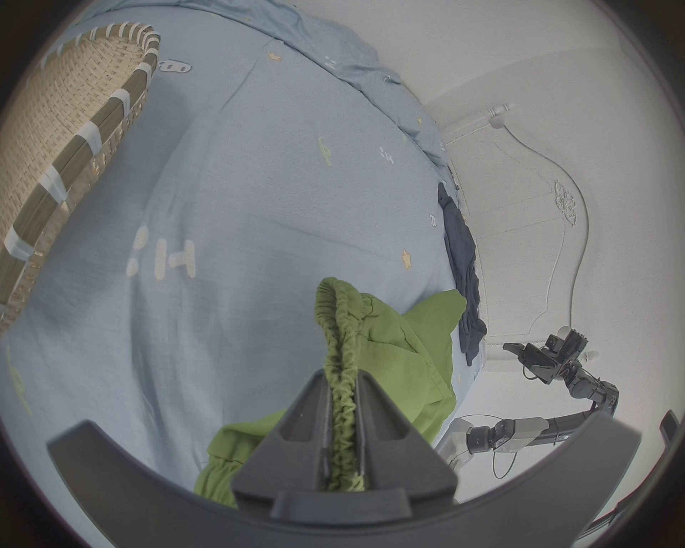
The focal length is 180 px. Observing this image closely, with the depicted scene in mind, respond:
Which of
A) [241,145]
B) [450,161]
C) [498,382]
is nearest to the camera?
[241,145]

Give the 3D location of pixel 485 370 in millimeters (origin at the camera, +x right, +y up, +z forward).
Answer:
(695, -469, 698)

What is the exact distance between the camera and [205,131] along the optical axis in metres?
0.122

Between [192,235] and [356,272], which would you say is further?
[356,272]

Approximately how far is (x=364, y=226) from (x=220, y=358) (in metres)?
0.226

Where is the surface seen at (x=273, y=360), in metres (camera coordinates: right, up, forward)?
(-0.057, -0.072, 0.140)

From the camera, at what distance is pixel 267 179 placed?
163 mm

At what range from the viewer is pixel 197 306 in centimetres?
10.9

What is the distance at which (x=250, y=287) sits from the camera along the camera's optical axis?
13.9 centimetres

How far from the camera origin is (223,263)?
0.127 m

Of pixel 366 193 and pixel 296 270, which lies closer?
pixel 296 270

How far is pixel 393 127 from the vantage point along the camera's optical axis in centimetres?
44.8

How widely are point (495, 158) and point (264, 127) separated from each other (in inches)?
46.56

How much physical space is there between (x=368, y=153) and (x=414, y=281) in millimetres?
255

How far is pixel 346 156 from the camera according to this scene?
0.853 feet

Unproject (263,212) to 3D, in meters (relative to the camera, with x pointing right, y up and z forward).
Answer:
(-0.072, 0.056, 0.157)

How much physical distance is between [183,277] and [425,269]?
1.302 ft

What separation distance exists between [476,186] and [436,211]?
60.9 cm

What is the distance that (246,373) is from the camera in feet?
0.405

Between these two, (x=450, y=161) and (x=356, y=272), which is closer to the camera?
(x=356, y=272)

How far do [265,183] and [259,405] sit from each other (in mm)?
199

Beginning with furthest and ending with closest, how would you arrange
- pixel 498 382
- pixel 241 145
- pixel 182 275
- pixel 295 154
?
pixel 498 382
pixel 295 154
pixel 241 145
pixel 182 275

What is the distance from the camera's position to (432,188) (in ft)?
1.823
